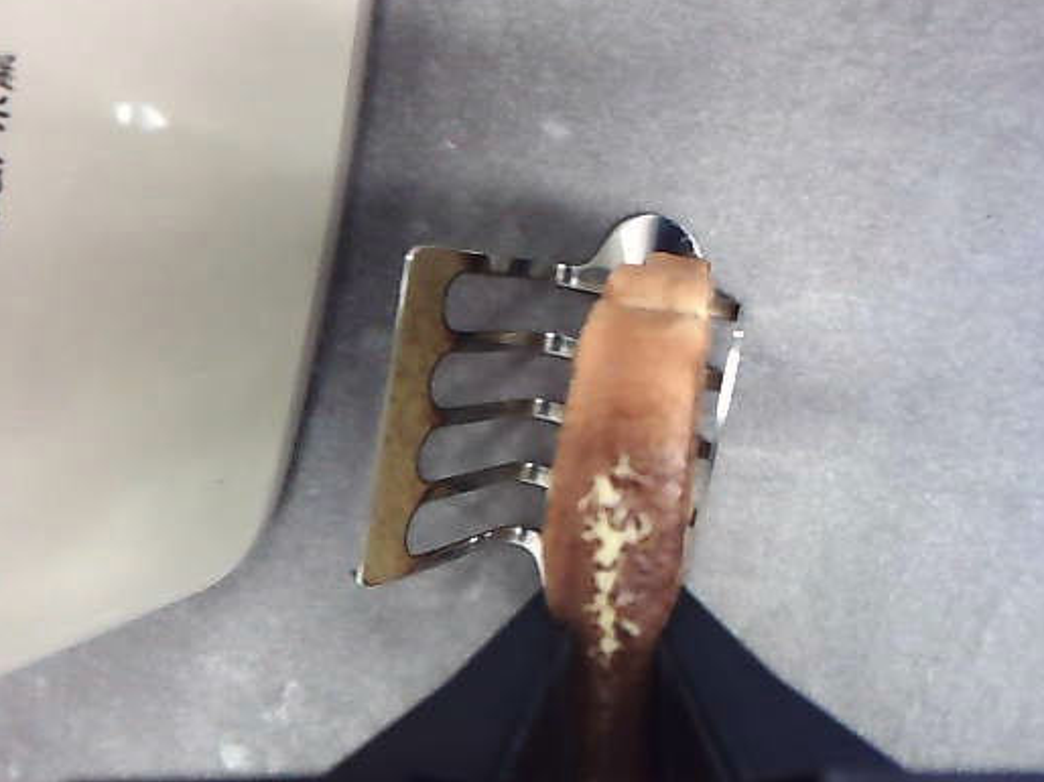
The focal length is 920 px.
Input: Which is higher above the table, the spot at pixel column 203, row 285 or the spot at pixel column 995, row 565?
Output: The spot at pixel column 203, row 285 is higher.
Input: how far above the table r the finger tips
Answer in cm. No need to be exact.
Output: The drop is 12 centimeters.
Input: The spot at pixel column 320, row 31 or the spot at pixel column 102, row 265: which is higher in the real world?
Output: It's the spot at pixel column 102, row 265.
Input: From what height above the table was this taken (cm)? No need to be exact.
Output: The camera is at 25 centimeters.
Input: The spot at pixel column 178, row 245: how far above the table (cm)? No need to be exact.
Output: Its height is 8 centimeters.
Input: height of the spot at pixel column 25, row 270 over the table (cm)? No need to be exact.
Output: It's 11 centimeters up.
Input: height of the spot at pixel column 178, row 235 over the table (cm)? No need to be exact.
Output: Its height is 8 centimeters.
